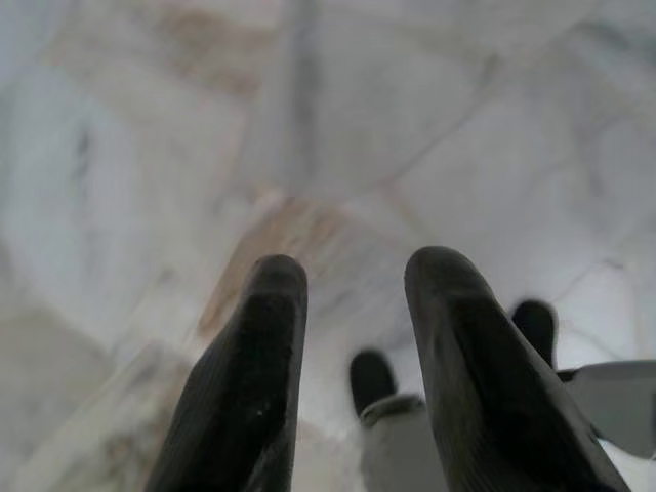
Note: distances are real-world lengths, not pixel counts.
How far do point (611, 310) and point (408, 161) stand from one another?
1.300ft

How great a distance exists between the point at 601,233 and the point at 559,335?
0.176 meters

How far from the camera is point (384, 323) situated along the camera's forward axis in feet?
2.098

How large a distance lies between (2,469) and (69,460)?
4.08 inches

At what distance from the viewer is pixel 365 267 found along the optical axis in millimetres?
643

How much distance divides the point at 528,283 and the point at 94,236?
690 millimetres

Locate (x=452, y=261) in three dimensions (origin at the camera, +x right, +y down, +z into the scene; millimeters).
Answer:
(27, 4, 92)

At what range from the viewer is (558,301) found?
2.120 feet

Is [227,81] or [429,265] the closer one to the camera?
[429,265]

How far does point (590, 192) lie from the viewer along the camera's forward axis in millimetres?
655

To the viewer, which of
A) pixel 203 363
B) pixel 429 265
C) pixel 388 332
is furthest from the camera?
pixel 388 332

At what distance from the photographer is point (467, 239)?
648 mm

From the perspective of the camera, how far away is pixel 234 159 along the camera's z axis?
653 mm

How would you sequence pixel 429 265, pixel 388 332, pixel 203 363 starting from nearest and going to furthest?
pixel 203 363, pixel 429 265, pixel 388 332

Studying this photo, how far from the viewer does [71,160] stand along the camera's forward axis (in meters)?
0.687

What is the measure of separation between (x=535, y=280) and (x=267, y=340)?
2.202 ft

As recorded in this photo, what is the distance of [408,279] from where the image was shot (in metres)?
0.103

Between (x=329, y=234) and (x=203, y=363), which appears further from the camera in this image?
(x=329, y=234)

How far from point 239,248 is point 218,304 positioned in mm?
94

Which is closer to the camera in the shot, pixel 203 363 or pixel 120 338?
pixel 203 363

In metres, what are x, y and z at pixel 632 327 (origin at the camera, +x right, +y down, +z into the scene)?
(0.474, 0.132, 0.646)

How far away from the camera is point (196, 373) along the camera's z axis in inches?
2.75

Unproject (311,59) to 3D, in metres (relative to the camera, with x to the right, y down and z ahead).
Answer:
(-0.032, -0.295, 0.661)
